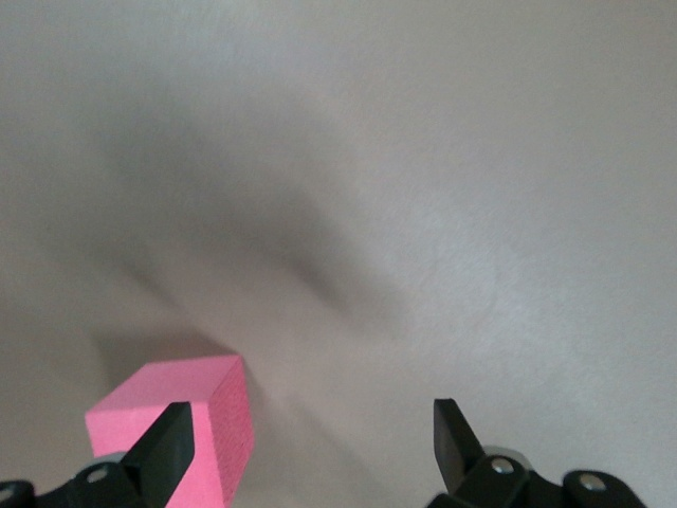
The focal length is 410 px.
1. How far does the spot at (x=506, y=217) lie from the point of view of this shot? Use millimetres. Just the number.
228
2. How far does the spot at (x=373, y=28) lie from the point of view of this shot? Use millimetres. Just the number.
215
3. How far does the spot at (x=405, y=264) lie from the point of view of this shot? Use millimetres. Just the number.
234
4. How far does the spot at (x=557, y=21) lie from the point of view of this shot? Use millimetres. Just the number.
212
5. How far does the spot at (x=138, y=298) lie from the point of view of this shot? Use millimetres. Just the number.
240
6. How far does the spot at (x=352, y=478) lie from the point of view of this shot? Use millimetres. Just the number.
255
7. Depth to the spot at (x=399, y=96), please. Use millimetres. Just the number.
220
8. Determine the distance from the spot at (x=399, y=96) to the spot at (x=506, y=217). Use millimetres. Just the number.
89
